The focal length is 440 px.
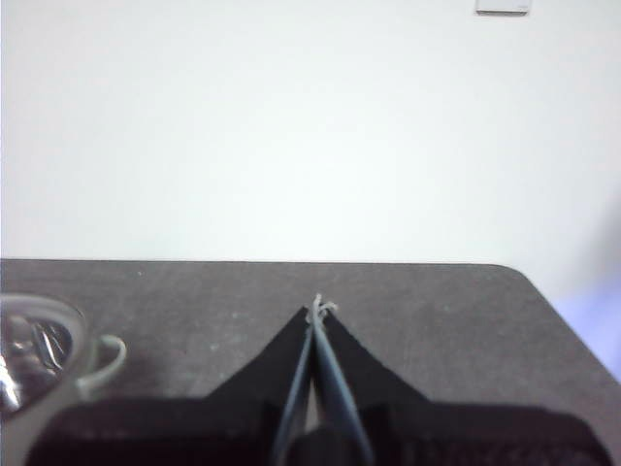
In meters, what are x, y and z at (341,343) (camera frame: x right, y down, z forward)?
(0.005, 0.026, 0.103)

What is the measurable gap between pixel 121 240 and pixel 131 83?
0.301 metres

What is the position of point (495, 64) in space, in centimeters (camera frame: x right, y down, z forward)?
(29.6, -27.9, 73.5)

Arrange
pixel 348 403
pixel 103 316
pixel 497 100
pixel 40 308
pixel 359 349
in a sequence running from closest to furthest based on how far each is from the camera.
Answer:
pixel 348 403 → pixel 359 349 → pixel 40 308 → pixel 103 316 → pixel 497 100

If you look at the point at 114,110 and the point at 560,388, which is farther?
the point at 114,110

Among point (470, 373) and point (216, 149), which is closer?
point (470, 373)

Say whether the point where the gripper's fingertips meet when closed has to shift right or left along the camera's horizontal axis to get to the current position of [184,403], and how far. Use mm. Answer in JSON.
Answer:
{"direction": "left", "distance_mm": 17}

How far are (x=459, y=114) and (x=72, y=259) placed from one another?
2.583ft

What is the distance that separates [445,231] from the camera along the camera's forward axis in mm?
862

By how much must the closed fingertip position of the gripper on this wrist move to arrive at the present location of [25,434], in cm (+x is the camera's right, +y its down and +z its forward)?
(-24.0, 14.1, 22.4)

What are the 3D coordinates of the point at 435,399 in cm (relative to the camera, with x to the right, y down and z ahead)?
(14.7, 21.1, 55.1)

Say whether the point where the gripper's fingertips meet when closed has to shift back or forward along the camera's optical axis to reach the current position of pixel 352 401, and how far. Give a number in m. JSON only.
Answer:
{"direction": "back", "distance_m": 0.054}

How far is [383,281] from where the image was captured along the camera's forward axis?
2.685 feet

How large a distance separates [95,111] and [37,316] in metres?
0.430

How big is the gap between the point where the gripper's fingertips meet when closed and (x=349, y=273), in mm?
715

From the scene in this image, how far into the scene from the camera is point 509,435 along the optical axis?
2.12 inches

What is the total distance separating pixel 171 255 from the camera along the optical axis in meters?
0.884

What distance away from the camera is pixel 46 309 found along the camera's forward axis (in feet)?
1.600

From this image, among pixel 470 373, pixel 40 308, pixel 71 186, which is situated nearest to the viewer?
pixel 40 308

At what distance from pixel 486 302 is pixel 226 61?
0.606m

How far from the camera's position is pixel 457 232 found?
2.826 feet

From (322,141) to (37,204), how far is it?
55.8 cm

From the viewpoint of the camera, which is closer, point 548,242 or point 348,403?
point 348,403

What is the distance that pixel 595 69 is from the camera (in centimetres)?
72.6

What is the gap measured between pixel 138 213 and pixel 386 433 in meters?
0.871

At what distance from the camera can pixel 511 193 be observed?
823mm

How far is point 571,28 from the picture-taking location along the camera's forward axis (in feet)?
2.310
